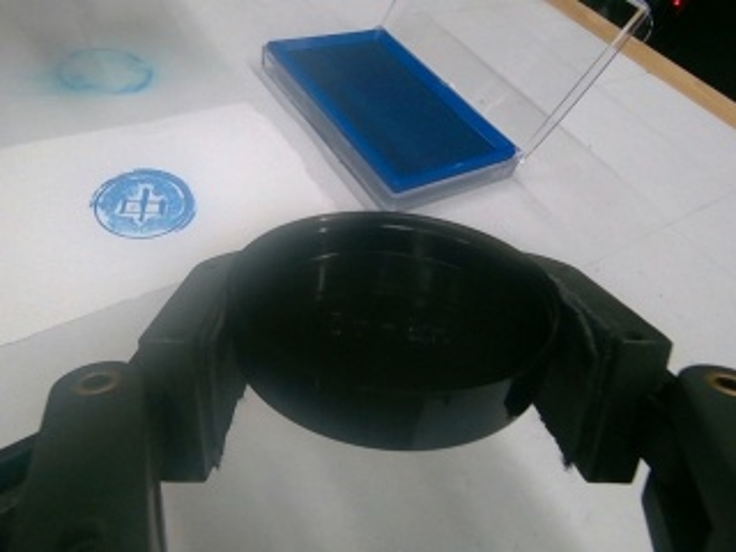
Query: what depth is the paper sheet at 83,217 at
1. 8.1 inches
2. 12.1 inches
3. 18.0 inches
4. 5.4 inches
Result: 1
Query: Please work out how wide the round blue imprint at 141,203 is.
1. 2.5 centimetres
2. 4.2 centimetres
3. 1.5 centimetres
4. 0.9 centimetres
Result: 2
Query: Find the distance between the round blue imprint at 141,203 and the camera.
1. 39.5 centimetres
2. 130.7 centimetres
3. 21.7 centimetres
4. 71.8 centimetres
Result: 3
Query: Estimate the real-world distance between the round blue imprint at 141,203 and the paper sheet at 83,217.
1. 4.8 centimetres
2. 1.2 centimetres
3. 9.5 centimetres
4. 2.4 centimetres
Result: 4
